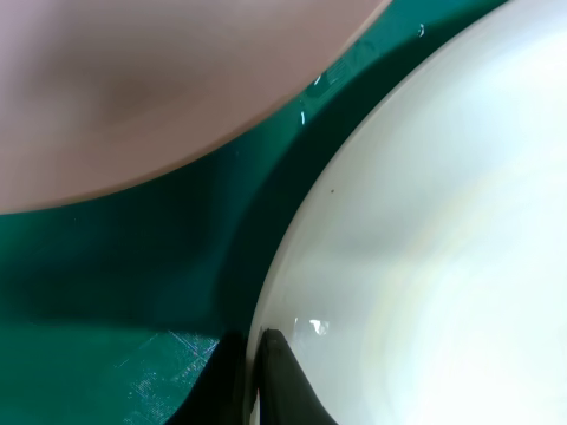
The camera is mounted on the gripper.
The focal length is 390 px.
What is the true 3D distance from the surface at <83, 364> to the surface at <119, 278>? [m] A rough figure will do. about 0.03 m
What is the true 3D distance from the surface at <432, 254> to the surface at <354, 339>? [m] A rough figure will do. about 0.03 m
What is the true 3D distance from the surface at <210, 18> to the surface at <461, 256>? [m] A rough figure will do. about 0.09 m
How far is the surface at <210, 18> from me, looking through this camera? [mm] about 74 mm
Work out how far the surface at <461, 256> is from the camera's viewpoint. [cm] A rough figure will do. about 11 cm
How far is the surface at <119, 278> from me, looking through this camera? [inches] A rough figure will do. about 4 in
